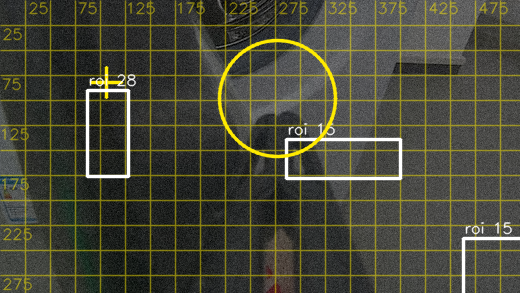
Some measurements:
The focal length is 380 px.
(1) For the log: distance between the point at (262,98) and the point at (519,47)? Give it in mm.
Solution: 1414 mm
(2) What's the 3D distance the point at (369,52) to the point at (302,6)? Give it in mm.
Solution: 124 mm
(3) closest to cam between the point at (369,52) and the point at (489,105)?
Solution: the point at (369,52)
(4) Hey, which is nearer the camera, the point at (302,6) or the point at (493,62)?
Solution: the point at (302,6)
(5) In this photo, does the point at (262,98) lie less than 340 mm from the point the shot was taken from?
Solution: no
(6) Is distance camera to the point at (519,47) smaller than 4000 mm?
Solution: yes
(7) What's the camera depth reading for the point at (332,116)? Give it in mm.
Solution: 616 mm
